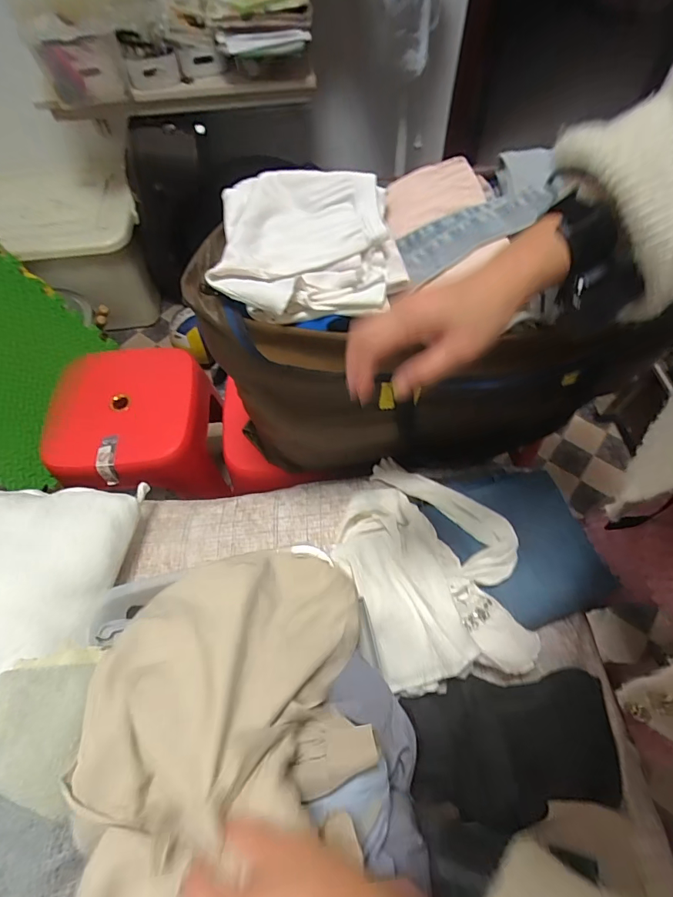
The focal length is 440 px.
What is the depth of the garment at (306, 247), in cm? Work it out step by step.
Edges: (204, 275), (408, 275)
True size ≈ 24.0 cm
Size in the image = 408 - 204 = 204 px
Distance from the camera = focal length × true size / size in the image = 440 × 24.0 / 204 = 51.8 cm
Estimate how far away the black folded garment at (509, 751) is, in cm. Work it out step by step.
Edges: (417, 751), (617, 751)
True size ≈ 26.4 cm
Size in the image = 617 - 417 = 200 px
Distance from the camera = focal length × true size / size in the image = 440 × 26.4 / 200 = 58.1 cm
